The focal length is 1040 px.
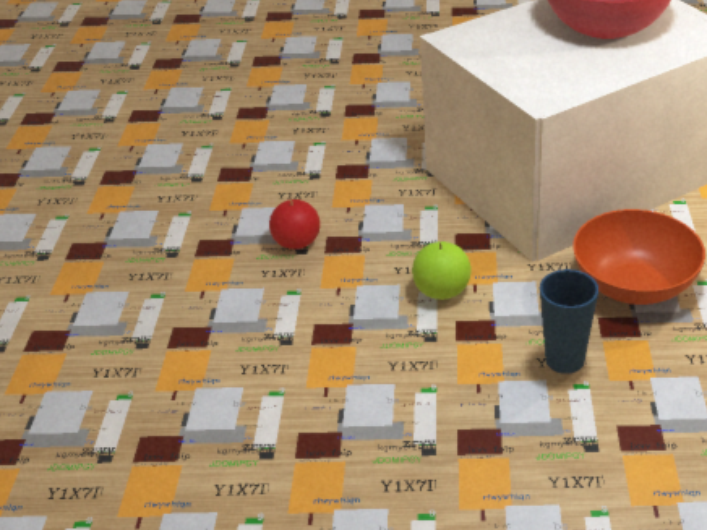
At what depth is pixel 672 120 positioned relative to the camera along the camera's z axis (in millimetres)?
1337

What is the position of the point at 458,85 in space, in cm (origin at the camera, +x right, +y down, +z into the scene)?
(13.7, -23.6, 135.5)

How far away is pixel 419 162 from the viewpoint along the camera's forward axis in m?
1.553

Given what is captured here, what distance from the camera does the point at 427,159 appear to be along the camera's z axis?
152.3 centimetres

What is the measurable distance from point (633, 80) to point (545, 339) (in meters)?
0.353

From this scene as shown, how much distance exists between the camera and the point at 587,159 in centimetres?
129.5

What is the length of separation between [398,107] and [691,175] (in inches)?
19.46

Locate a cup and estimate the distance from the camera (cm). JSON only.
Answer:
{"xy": [566, 321], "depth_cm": 113.3}

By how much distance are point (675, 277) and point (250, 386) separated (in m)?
0.542

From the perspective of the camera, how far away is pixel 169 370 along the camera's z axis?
4.133 feet

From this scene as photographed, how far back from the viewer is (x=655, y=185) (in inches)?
54.89

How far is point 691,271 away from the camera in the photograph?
1.269 metres

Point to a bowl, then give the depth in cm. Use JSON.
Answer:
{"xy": [639, 255], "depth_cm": 133.4}

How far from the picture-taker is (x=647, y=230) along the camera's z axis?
1.333m

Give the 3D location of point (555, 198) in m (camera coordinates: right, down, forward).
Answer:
(0.256, -0.084, 1.304)
